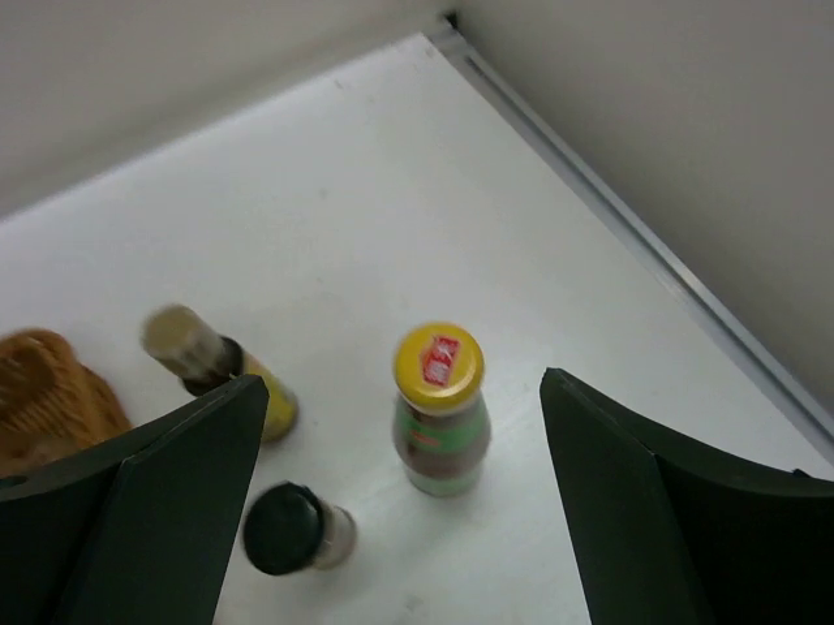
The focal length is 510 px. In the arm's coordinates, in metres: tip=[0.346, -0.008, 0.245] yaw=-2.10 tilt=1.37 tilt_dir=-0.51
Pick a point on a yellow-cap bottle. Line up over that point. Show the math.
Yellow-cap bottle: at (441, 406)
Going straight down, the gripper lands at: (430, 463)
Offset right in the image ≈ 0.009 m
Offset up in the image ≈ 0.004 m
Image right, in the arm's axes = (cos(yaw), sin(yaw)) = (cos(-2.10), sin(-2.10)) = (-0.505, -0.863)
Image up, in the arm's axes = (-sin(yaw), cos(yaw)) = (0.863, -0.505)
Move = offset right × image right + offset up × image up = 0.009 × (-0.505, -0.863) + 0.004 × (0.863, -0.505) = (-0.001, -0.010) m
Goal = tip + move = (0.346, -0.008) + (-0.001, -0.010) = (0.345, -0.018) m
Distance to move = √((-0.001)² + (-0.010)²) = 0.010 m
Lined up before moving (within 0.02 m)? 0.010 < 0.02, so yes
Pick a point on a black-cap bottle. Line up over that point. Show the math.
Black-cap bottle: at (293, 527)
Going straight down, the gripper lands at: (430, 463)
Offset right in the image ≈ -0.066 m
Offset up in the image ≈ -0.027 m
Image right, in the arm's axes = (cos(yaw), sin(yaw)) = (cos(-2.10), sin(-2.10)) = (-0.505, -0.863)
Image up, in the arm's axes = (-sin(yaw), cos(yaw)) = (0.863, -0.505)
Move = offset right × image right + offset up × image up = -0.066 × (-0.505, -0.863) + (-0.027) × (0.863, -0.505) = (0.010, 0.071) m
Goal = tip + move = (0.346, -0.008) + (0.010, 0.071) = (0.356, 0.063) m
Distance to move = √(0.010² + 0.071²) = 0.072 m
Lined up before moving (within 0.02 m)? 0.072 ≥ 0.02, so no
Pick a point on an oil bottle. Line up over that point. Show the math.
Oil bottle: at (215, 365)
Going straight down, the gripper lands at: (430, 463)
Offset right in the image ≈ -0.107 m
Offset up in the image ≈ 0.049 m
Image right, in the arm's axes = (cos(yaw), sin(yaw)) = (cos(-2.10), sin(-2.10)) = (-0.505, -0.863)
Image up, in the arm's axes = (-sin(yaw), cos(yaw)) = (0.863, -0.505)
Move = offset right × image right + offset up × image up = -0.107 × (-0.505, -0.863) + 0.049 × (0.863, -0.505) = (0.096, 0.068) m
Goal = tip + move = (0.346, -0.008) + (0.096, 0.068) = (0.442, 0.060) m
Distance to move = √(0.096² + 0.068²) = 0.118 m
Lined up before moving (within 0.02 m)? 0.118 ≥ 0.02, so no
